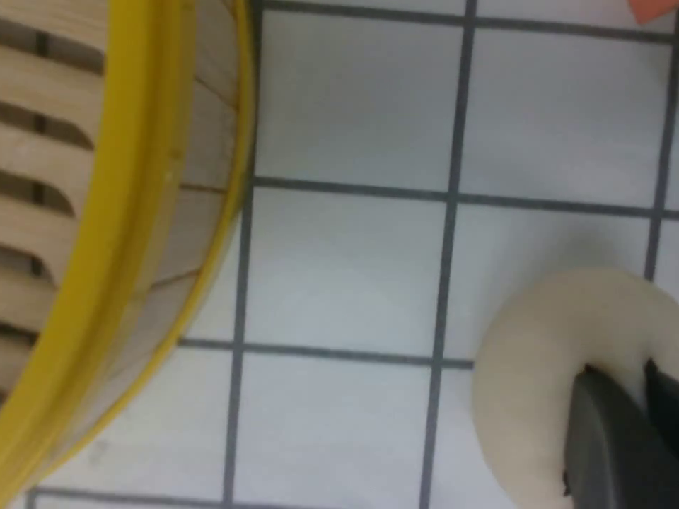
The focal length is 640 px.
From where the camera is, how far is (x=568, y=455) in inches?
4.68

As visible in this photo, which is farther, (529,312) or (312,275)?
(312,275)

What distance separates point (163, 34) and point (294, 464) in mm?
114

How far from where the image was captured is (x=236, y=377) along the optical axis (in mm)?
164

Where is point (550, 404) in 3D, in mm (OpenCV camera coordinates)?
(40, 29, 121)

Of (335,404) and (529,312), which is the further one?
(335,404)

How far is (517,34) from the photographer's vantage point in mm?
154

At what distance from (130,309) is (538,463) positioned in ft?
0.267

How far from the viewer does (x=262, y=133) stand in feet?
0.523

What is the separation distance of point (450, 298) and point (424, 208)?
0.076 feet

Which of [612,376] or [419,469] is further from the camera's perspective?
[419,469]

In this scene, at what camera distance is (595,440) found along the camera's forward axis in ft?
0.294

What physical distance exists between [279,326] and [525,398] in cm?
6.5

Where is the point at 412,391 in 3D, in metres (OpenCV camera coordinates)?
(0.019, 0.035, 0.162)

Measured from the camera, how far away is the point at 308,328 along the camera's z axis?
16.2cm

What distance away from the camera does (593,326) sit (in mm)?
120

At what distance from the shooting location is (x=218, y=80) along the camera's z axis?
0.125 m

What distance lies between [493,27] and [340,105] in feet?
0.134

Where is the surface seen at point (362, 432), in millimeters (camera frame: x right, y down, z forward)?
(6, 46, 163)

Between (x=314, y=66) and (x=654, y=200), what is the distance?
0.089m

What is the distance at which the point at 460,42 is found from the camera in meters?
0.155
